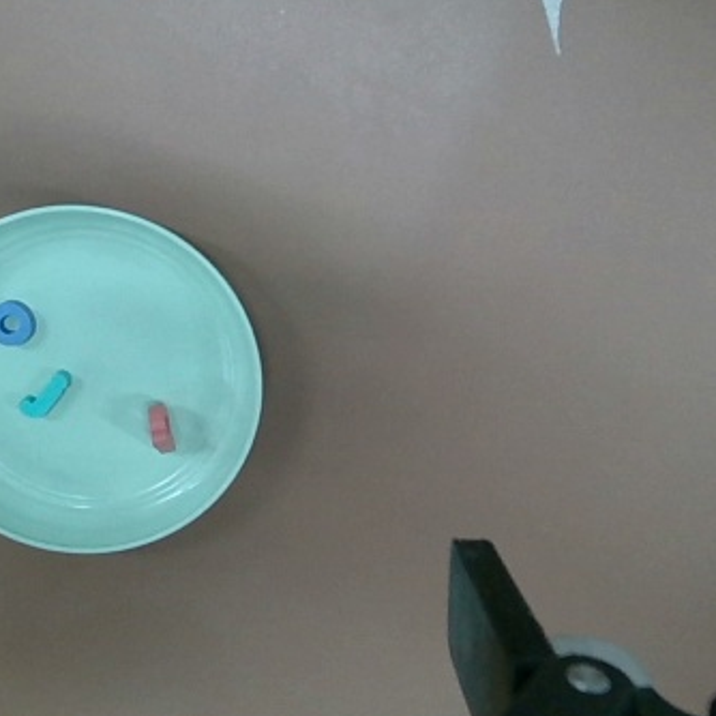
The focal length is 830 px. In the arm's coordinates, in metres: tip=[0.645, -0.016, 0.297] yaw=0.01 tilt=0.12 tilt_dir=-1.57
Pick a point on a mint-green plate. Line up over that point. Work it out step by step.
Mint-green plate: pixel (146, 329)
Spot straight below the gripper: (241, 242)
Error right in the picture ≈ -0.053 m
Error up in the picture ≈ -0.047 m
Picture right, in the arm's axes = (cos(yaw), sin(yaw)) = (cos(0.01), sin(0.01)) = (1.000, 0.010)
Picture up, in the arm's axes = (-sin(yaw), cos(yaw)) = (-0.010, 1.000)
Move = error right * picture right + error up * picture up = -0.053 * (1.000, 0.010) + (-0.047) * (-0.010, 1.000) = (-0.053, -0.048) m
Goal = tip + move = (0.645, -0.016) + (-0.053, -0.048) = (0.592, -0.064) m
Distance to move = sqrt((-0.053)^2 + (-0.048)^2) = 0.072 m
Lined up before the move (within 0.02 m)? 0.072 >= 0.02, so no
